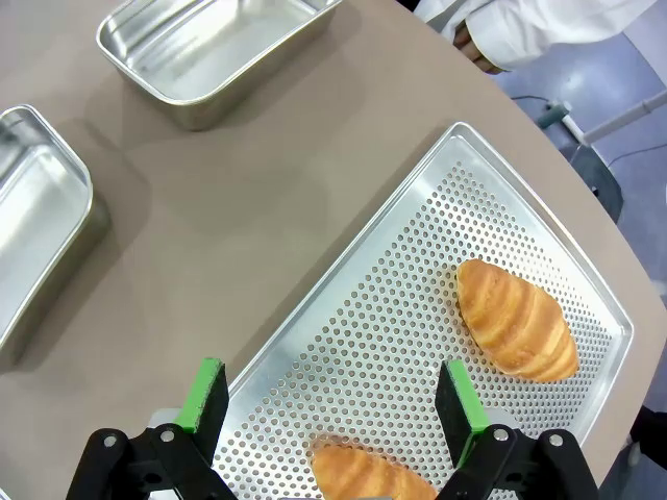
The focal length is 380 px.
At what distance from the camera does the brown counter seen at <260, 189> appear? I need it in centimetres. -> Somewhere near 26.7 centimetres.
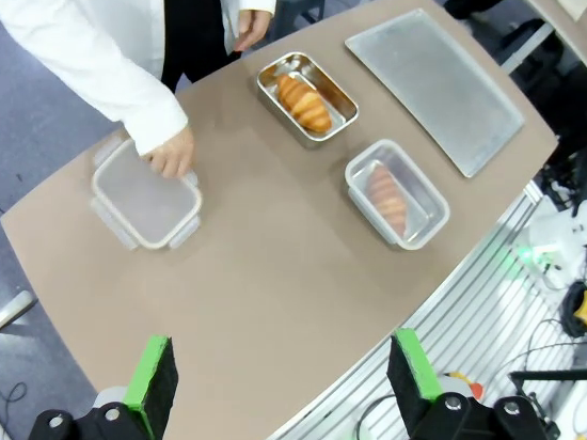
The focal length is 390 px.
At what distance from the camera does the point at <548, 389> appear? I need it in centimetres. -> Somewhere near 70.9 centimetres.
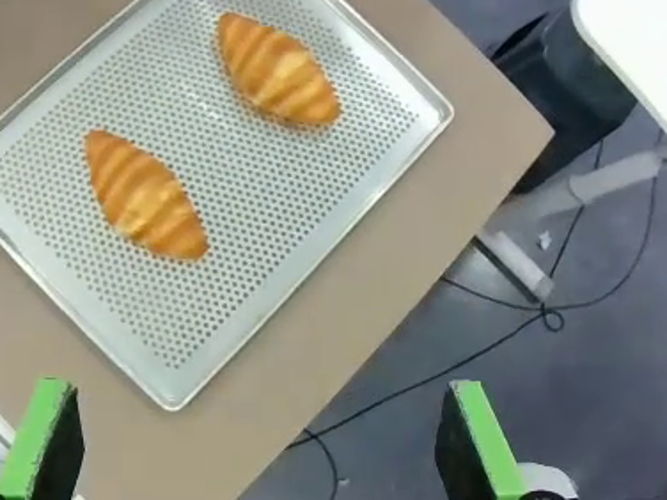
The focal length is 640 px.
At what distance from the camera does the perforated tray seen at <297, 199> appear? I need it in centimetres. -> Somewhere near 60.3 centimetres.
